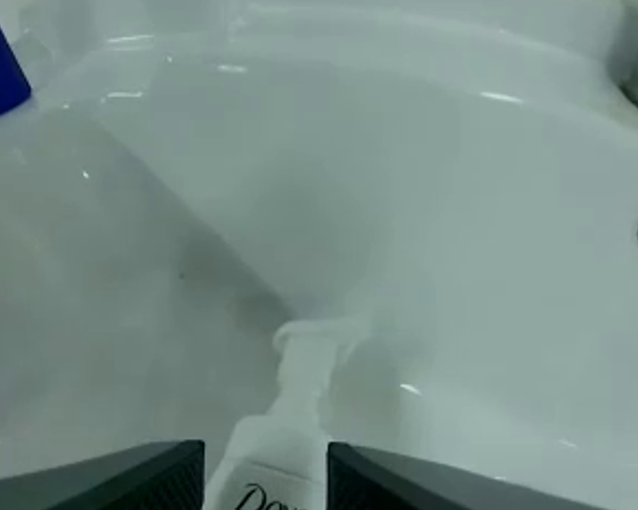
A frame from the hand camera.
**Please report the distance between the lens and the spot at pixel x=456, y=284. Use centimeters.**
13.3 centimeters.

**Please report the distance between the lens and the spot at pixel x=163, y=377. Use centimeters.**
15.0 centimeters.

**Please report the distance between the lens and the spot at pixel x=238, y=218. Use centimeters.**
16.0 centimeters.

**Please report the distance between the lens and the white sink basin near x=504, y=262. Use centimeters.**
12.4 centimeters.

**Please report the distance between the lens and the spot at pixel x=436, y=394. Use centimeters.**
14.8 centimeters.

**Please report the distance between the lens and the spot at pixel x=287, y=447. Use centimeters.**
10.9 centimeters.

